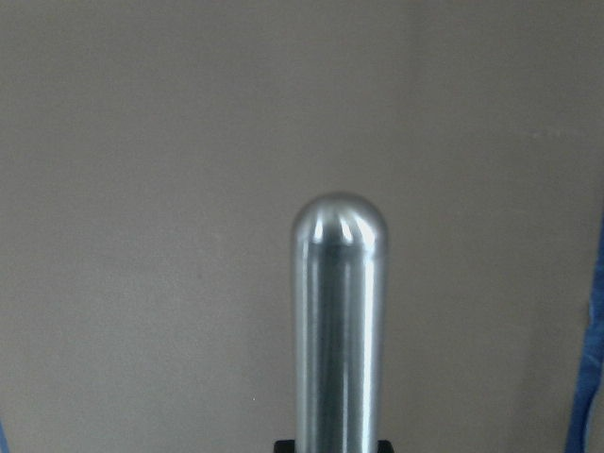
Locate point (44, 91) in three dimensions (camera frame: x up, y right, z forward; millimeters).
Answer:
(76, -142, 240)

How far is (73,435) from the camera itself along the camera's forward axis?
1.065ft

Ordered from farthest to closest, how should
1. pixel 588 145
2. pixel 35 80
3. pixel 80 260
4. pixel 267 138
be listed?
1. pixel 80 260
2. pixel 35 80
3. pixel 267 138
4. pixel 588 145

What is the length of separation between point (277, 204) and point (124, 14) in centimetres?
11.9

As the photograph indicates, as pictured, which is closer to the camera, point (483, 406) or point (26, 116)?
point (483, 406)

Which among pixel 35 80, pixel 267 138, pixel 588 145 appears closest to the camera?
pixel 588 145

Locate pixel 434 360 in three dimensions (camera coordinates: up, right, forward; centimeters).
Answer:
(-6.5, 6.5, 21.8)

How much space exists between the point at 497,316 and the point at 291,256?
0.327 ft

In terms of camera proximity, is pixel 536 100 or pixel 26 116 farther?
pixel 26 116

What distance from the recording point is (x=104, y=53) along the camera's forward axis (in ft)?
0.731

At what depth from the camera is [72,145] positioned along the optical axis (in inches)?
9.67

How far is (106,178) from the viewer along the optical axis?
0.246 meters

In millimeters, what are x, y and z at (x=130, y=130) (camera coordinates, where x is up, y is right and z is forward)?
(52, -91, 231)

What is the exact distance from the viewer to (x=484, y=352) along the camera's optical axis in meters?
0.209

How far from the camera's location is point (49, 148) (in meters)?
0.251

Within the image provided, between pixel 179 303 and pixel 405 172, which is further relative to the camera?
pixel 179 303

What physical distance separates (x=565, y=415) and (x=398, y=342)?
0.083 metres

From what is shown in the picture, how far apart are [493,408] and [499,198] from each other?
106 mm

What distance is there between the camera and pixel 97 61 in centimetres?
22.5

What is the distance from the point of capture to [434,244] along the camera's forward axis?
0.659 ft

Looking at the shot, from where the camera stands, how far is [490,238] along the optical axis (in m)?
0.192

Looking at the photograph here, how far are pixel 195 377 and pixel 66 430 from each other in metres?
0.137
